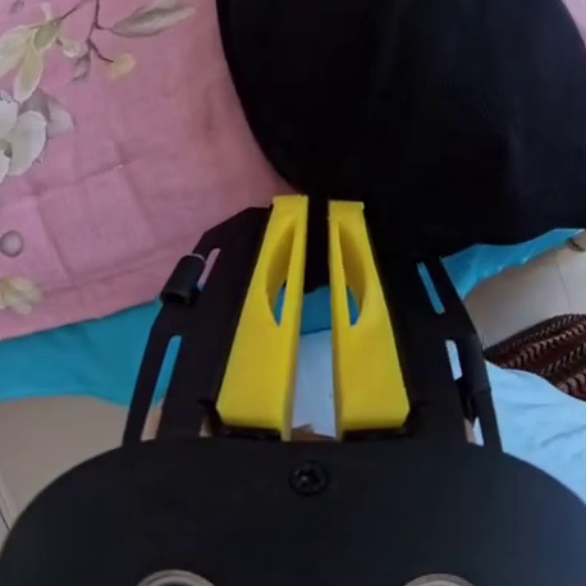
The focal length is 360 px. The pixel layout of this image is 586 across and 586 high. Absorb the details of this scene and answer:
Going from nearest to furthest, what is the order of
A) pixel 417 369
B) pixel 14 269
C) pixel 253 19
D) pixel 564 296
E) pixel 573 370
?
pixel 417 369, pixel 253 19, pixel 14 269, pixel 573 370, pixel 564 296

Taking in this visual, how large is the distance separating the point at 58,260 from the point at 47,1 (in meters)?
0.196

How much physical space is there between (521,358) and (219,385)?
63.7 centimetres

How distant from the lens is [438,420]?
0.066 meters

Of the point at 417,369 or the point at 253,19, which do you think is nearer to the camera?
the point at 417,369

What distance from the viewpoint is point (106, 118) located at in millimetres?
175

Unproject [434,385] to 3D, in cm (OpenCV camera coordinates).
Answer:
(2.8, 2.0, 7.0)

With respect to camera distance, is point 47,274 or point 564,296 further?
point 564,296

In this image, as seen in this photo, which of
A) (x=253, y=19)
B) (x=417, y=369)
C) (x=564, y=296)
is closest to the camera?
(x=417, y=369)

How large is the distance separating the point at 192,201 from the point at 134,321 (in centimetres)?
8.1

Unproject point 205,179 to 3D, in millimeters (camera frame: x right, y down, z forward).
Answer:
(-47, -57, 178)

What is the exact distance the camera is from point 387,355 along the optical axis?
2.97 inches

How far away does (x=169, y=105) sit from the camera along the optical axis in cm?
17.4

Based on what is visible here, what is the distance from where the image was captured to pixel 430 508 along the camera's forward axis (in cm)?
4.9

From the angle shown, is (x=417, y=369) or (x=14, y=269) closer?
(x=417, y=369)

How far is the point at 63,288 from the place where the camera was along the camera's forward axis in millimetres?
194

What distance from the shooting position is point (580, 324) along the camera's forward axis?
53.3cm

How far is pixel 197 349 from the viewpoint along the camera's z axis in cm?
7.8

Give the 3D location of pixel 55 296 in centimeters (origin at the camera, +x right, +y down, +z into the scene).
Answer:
(-14.3, 1.0, 19.5)

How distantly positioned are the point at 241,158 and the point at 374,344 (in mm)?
134

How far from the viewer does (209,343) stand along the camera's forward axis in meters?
0.079

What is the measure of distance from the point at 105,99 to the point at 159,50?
44 millimetres

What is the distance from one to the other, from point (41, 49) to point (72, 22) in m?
0.029
